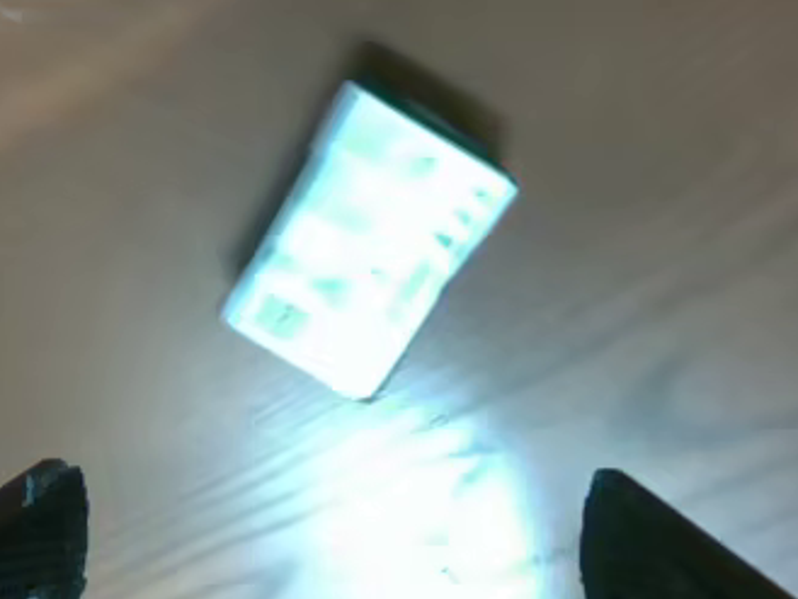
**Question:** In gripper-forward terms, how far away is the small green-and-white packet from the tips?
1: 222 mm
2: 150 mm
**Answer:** 2

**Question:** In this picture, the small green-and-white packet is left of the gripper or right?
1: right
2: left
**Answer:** 1

